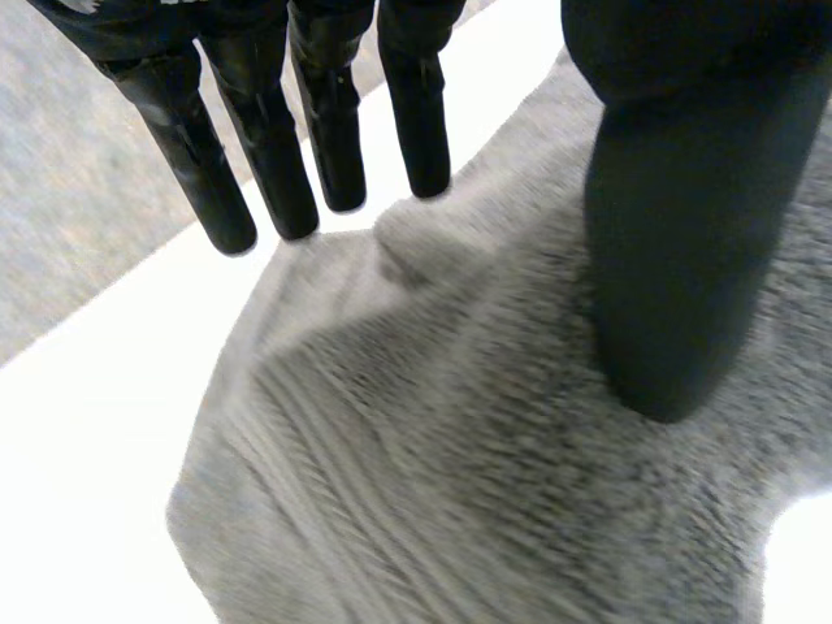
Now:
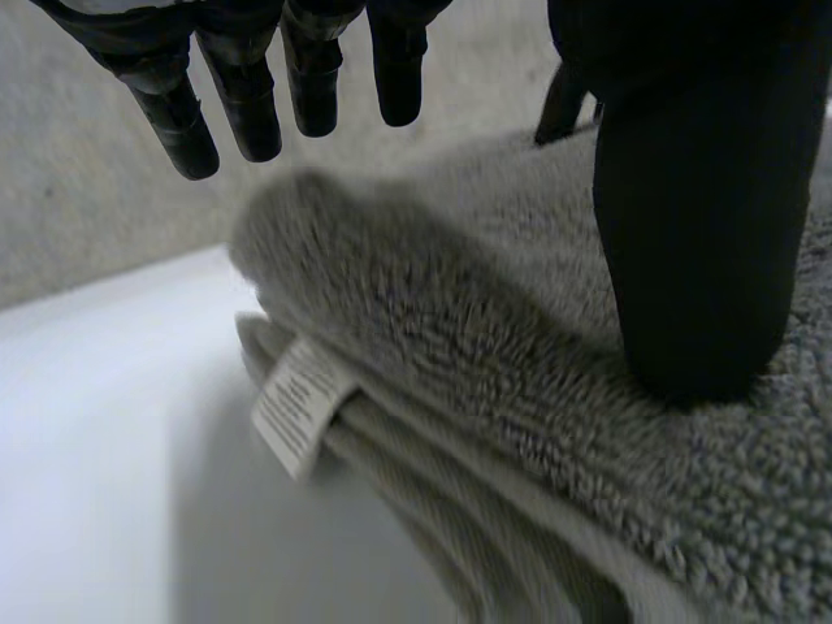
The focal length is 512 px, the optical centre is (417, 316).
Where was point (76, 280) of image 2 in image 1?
[164, 235]
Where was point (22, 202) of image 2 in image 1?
[96, 178]
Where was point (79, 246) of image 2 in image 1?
[156, 204]
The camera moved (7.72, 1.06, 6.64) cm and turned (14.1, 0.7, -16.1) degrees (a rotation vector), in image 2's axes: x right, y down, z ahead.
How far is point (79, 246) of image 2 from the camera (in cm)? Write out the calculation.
In image 1: (156, 204)
Lens distortion: small
With the camera's turn undone = (156, 204) rotated by (-14.1, -0.7, 16.1) degrees = (181, 264)
Parallax in x = 181 - 79 = 102 px
Pixels from centre = 181 - 417 = -236 px
Depth = (focal length · move right - pixels from centre · move ahead) / parallax = (512 · 7.72 - (-236) · 6.64) / 102 = (3952.64 - (-1567.04)) / 102 = 5519.68 / 102 = 54.1 cm
